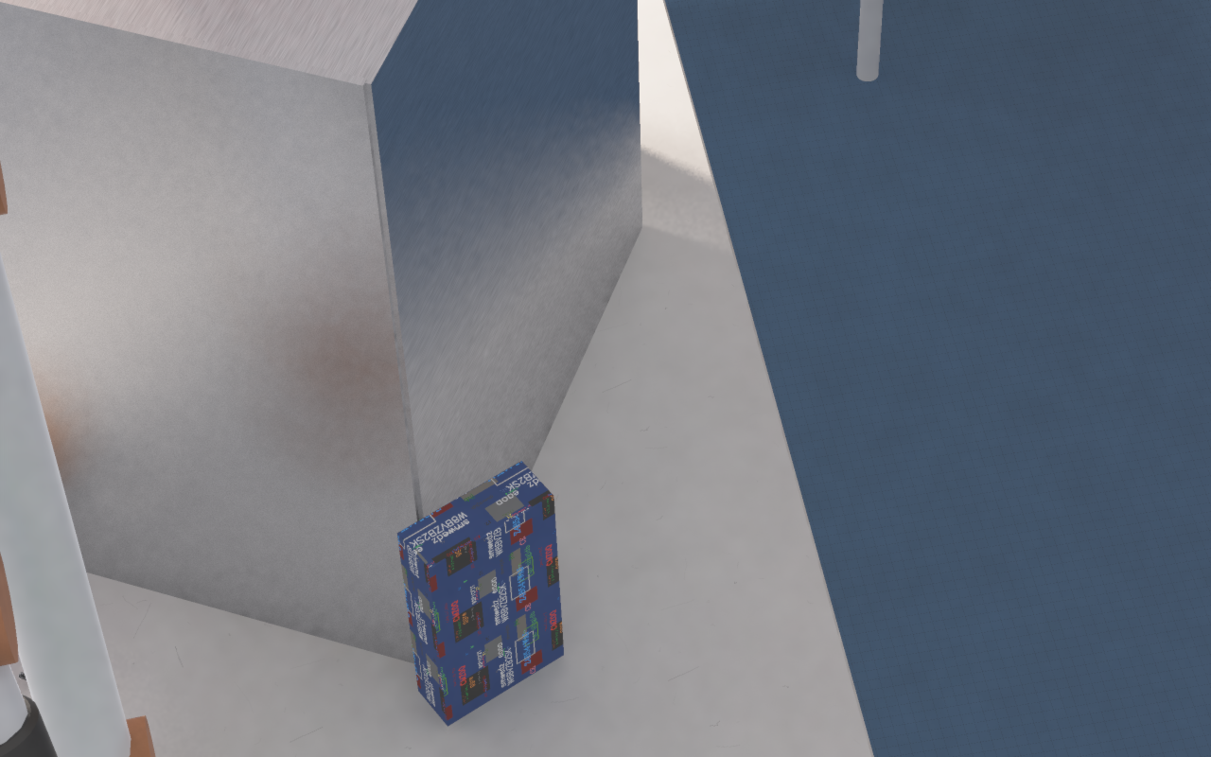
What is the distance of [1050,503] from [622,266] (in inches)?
45.61

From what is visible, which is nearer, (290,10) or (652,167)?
(290,10)

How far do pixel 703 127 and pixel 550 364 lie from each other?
1.597 metres

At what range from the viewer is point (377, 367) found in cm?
180.1

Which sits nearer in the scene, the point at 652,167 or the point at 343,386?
the point at 343,386

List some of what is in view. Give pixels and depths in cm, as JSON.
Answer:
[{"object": "box", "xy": [482, 591], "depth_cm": 193.2}]

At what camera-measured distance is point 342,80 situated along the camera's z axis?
5.282ft

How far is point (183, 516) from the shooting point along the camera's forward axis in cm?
200.7

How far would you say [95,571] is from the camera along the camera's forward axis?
210.4cm

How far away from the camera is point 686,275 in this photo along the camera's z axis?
2.278 metres

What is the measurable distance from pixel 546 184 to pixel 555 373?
0.655 ft

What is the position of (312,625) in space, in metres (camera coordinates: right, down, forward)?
(-0.207, 0.174, 2.059)

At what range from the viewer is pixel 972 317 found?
3.481 m

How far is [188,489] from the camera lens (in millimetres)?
1979

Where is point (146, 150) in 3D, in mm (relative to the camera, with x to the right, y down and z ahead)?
(-270, -134, 1716)

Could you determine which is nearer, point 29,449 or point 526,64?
point 29,449

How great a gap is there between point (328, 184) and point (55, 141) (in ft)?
0.590

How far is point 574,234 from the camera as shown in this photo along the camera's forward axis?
6.932 ft
